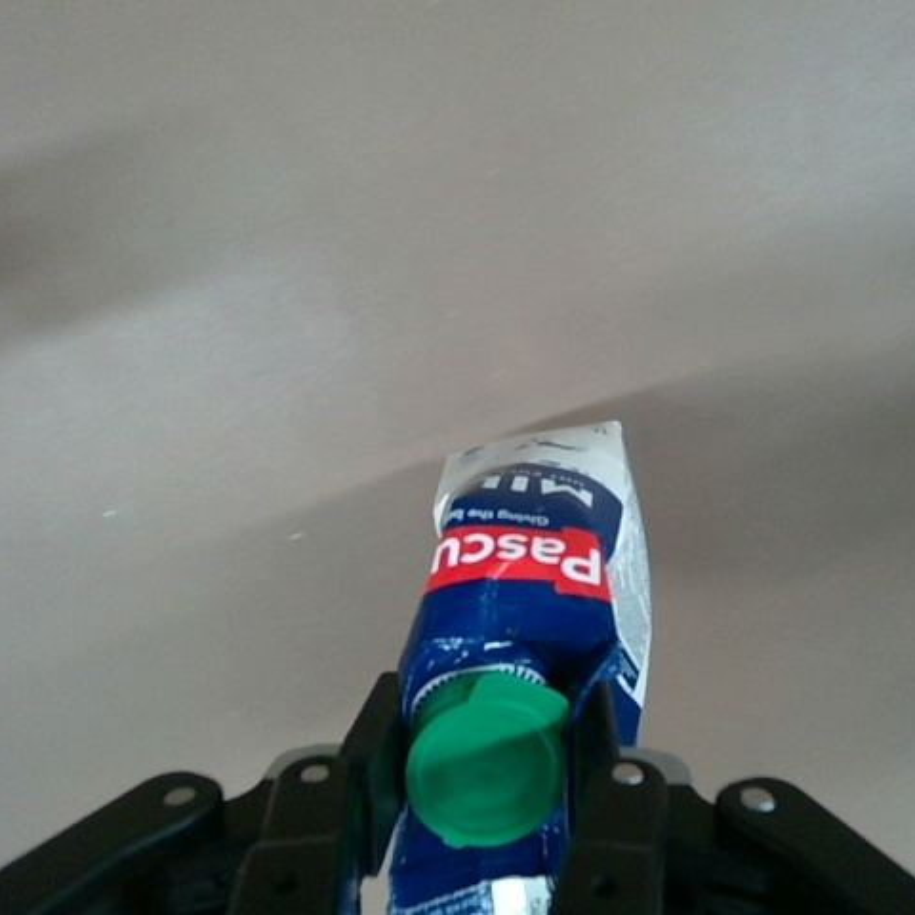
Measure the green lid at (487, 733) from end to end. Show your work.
Physical size: about 3.1 cm
Edge pixels: (480, 845), (491, 671)
Size in the image = sqrt((491 - 480)^2 + (845 - 671)^2) = 174 px
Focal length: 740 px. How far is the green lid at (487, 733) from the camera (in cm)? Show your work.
Depth = focal length * physical size / size in the image = 740 * 3.1 / 174 = 13.2 cm
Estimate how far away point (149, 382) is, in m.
0.362
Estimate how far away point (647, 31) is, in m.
0.339
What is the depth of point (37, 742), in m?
0.400
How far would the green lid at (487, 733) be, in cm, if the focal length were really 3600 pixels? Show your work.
Depth = focal length * physical size / size in the image = 3600 * 3.1 / 174 = 64.1 cm
